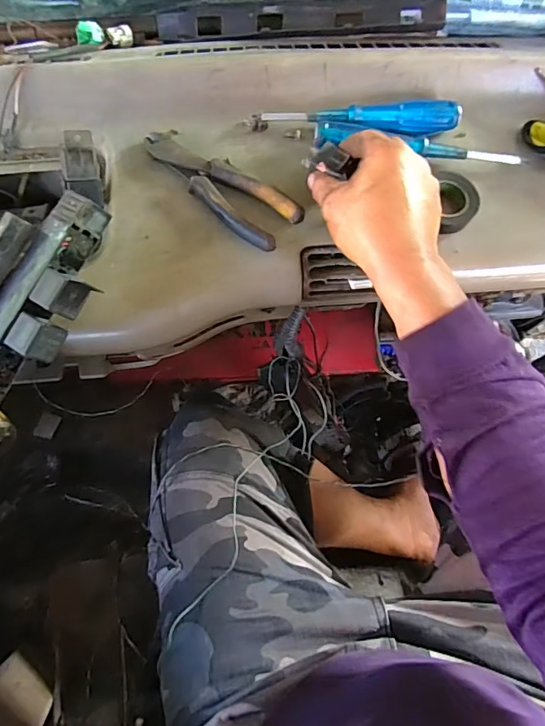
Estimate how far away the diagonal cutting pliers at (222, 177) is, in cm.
42.8
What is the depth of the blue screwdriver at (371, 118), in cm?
44.6
